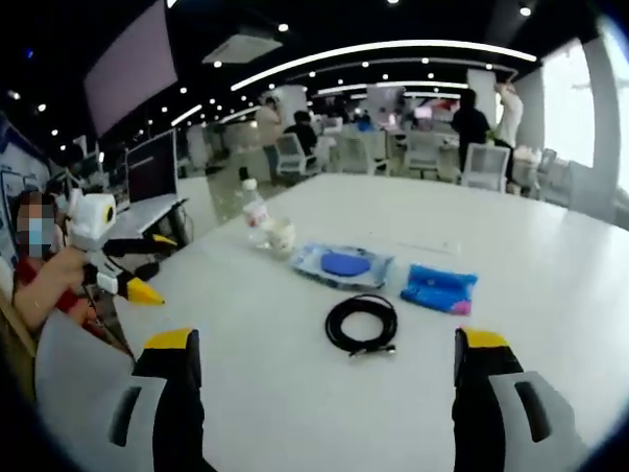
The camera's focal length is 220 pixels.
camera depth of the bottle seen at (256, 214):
52 centimeters
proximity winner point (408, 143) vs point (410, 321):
point (410, 321)
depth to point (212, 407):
21 centimeters
